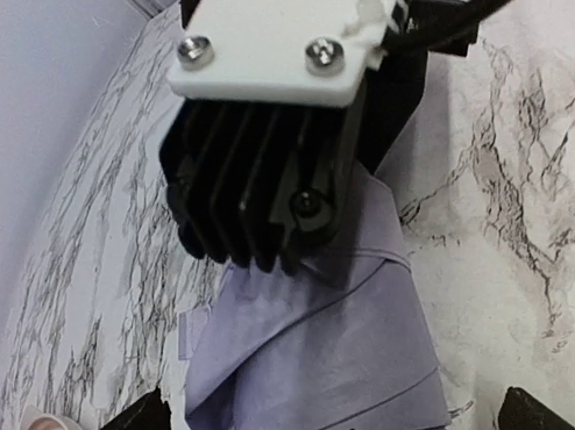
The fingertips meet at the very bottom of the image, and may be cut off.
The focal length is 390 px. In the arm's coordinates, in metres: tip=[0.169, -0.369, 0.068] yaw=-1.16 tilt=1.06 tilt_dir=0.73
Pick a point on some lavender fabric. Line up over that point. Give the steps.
Lavender fabric: at (316, 384)
Where the gripper would land: (333, 419)
Error right in the picture ≈ -0.003 m
Error up in the picture ≈ 0.009 m
Picture right, in the arm's axes = (cos(yaw), sin(yaw)) = (cos(-1.16), sin(-1.16)) = (0.399, -0.917)
Picture up, in the arm's axes = (-sin(yaw), cos(yaw)) = (0.917, 0.399)
Move = error right * picture right + error up * picture up = -0.003 * (0.399, -0.917) + 0.009 * (0.917, 0.399) = (0.007, 0.006) m
New position = tip + move = (0.169, -0.369) + (0.007, 0.006) = (0.176, -0.363) m
Distance to move = sqrt(0.007^2 + 0.006^2) = 0.009 m
Lined up before moving (within 0.02 m)? 0.009 < 0.02, so yes
